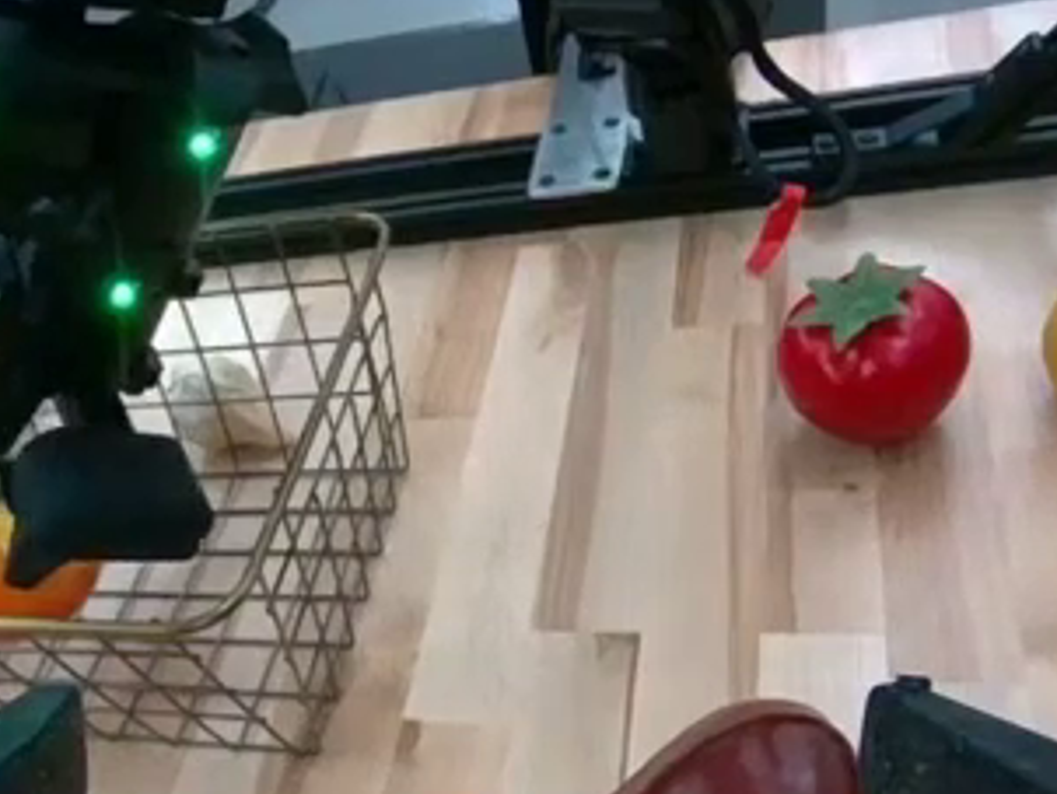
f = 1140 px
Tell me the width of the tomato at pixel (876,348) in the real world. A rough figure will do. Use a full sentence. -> Width-wise, the tomato at pixel (876,348) comes in at 7 centimetres.
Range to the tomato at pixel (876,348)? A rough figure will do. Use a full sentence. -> The distance from the camera to the tomato at pixel (876,348) is 43 centimetres.
